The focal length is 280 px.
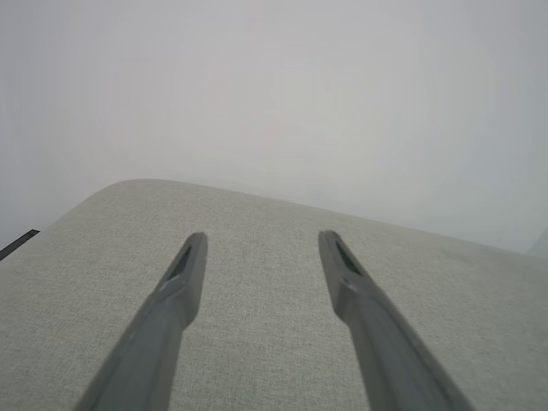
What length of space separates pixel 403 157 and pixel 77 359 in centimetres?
67.7

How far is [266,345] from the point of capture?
0.807 feet

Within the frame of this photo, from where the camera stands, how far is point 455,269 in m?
0.406

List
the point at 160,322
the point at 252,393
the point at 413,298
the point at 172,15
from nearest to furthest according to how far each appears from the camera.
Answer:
the point at 160,322 < the point at 252,393 < the point at 413,298 < the point at 172,15

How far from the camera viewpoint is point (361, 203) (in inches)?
28.10

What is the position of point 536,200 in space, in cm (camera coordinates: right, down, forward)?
(66.5, -1.2, 70.6)

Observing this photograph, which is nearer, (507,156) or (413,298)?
(413,298)

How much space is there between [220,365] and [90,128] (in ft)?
2.129

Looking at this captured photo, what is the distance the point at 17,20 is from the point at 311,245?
0.747 meters

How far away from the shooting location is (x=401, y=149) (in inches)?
25.53

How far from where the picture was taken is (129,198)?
44.0 centimetres

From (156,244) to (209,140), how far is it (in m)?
0.361

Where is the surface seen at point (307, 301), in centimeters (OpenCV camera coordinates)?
(3.4, 10.0, 29.7)

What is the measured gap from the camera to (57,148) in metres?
0.662

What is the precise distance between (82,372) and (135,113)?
0.562m

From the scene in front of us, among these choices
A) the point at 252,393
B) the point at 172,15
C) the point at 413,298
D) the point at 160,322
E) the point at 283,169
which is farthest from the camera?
the point at 283,169

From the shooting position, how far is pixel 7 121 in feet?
2.079

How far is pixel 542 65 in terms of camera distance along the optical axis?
1.834 feet

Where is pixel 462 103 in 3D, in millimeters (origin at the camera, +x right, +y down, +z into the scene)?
(405, -220, 598)

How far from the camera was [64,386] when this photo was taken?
191mm

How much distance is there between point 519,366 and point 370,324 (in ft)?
1.076

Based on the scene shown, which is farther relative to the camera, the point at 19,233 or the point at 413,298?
the point at 19,233

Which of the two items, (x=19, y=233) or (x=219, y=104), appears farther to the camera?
(x=19, y=233)
